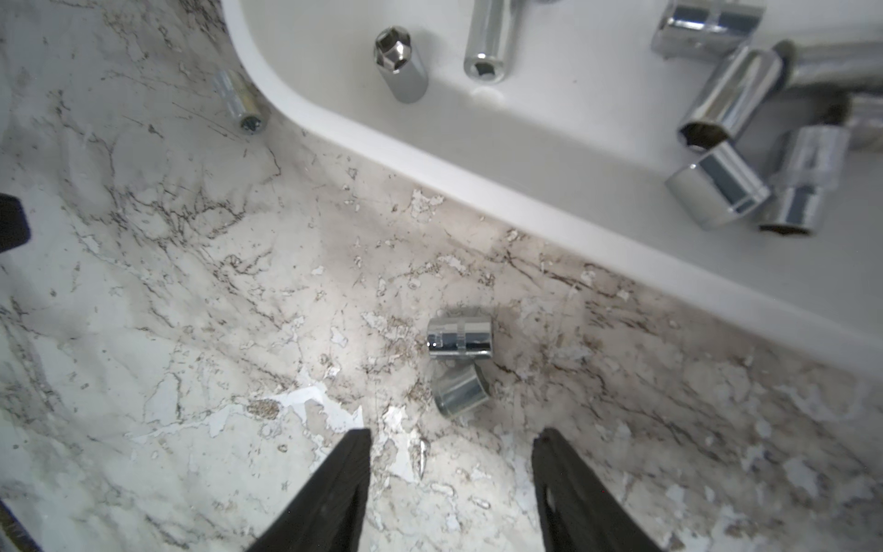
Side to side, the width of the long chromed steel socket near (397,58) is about 0.016m.
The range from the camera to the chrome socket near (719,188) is 0.098m.
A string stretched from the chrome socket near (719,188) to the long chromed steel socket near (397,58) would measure 0.117m.
